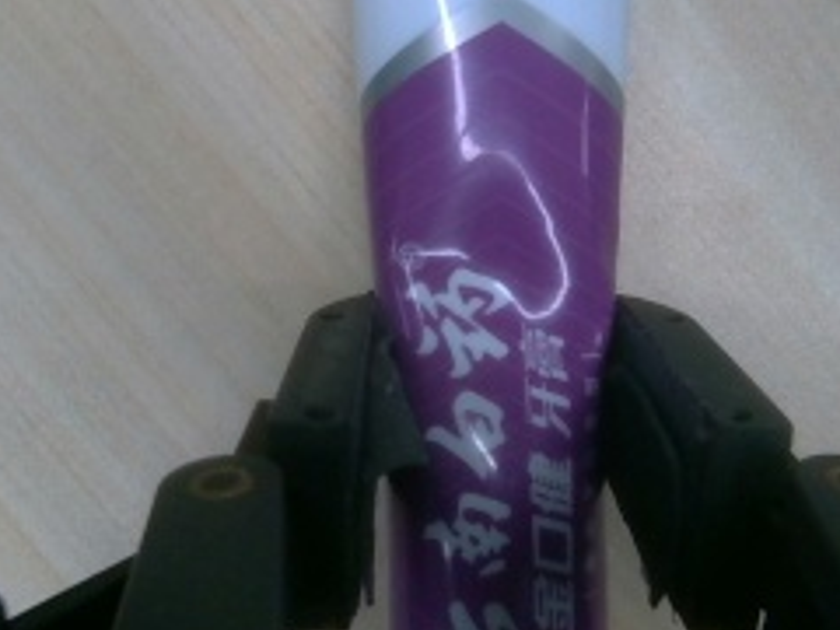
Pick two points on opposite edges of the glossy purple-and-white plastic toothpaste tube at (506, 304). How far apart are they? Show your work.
True span ≈ 2.5 cm
Edges: (383, 304), (610, 304)
Apparent span = 610 − 383 = 227 px
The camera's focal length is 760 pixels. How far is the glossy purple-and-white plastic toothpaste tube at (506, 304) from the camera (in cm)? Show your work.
Depth = focal length × true span ÷ apparent span = 760 × 2.5 ÷ 227 = 8.4 cm
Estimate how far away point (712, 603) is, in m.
0.072
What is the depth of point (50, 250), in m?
0.119
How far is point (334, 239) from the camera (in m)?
0.119
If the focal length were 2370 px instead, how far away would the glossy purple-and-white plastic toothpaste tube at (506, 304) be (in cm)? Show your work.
Depth = focal length × true span ÷ apparent span = 2370 × 2.5 ÷ 227 = 26.1 cm
